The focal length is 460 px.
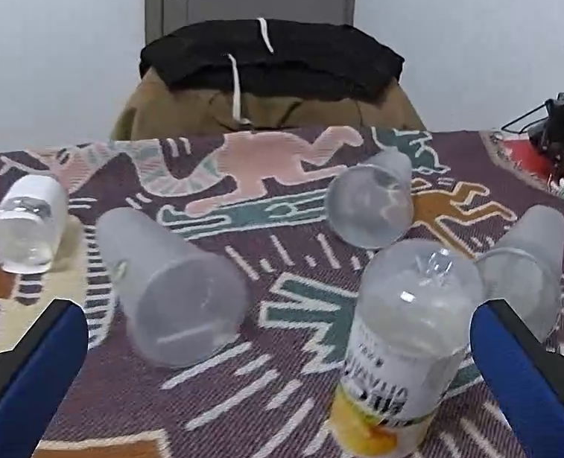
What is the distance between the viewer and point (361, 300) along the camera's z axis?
208 mm

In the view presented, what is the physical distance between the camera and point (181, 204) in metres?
0.508

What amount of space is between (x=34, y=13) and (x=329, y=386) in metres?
1.680

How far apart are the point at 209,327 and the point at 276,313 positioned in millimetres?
72

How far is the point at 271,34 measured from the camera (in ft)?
2.625

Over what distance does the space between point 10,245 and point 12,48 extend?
4.802 feet

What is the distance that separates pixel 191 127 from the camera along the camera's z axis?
2.533ft

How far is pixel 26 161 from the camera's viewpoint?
0.505 metres

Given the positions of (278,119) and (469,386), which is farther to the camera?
(278,119)

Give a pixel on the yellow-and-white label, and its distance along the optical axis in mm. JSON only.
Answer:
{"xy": [403, 348], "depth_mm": 195}

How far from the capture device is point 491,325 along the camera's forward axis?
0.334 ft

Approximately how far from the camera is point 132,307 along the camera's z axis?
271 mm

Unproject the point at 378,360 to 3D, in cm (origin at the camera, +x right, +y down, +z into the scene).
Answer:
(4.4, 6.2, 20.4)

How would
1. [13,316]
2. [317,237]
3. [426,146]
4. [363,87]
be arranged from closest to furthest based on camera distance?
1. [13,316]
2. [317,237]
3. [426,146]
4. [363,87]

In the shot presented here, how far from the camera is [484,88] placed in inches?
46.40

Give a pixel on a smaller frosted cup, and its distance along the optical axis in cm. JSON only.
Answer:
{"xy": [369, 206], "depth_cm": 43.7}

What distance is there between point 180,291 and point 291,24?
699 millimetres

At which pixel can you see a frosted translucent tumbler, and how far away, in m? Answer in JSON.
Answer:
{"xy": [170, 292], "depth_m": 0.274}

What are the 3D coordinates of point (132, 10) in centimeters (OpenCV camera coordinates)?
(-56.3, -80.1, 150.6)

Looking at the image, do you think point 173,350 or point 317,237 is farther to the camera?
point 317,237
